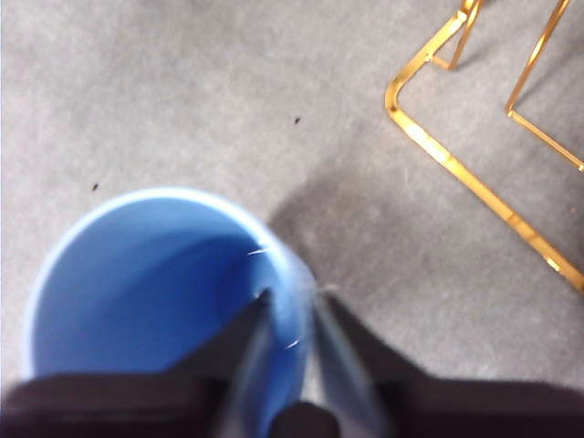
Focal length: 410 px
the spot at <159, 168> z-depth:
23 centimeters.
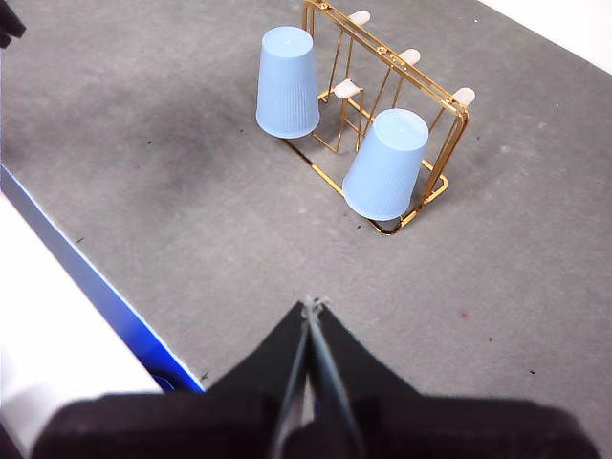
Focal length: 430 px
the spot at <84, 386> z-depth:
42 centimeters.
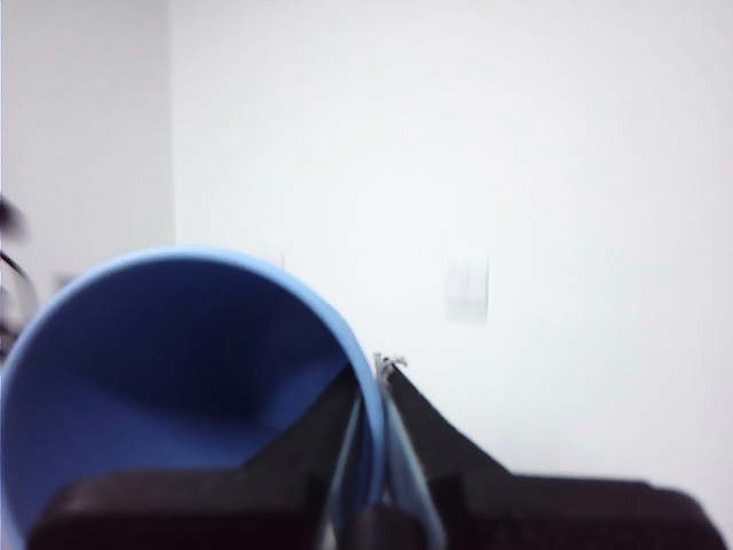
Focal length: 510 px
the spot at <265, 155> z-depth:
107 centimeters.
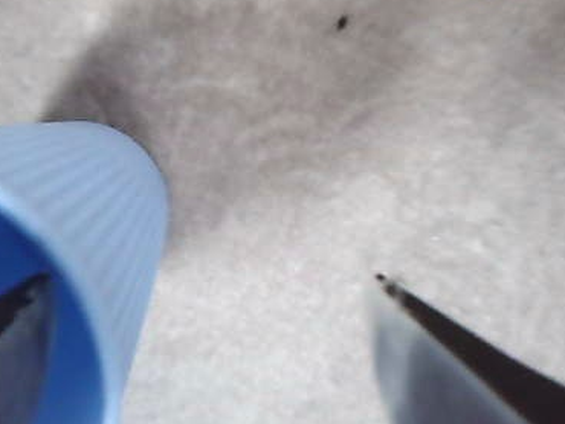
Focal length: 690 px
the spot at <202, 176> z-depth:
21 centimeters.
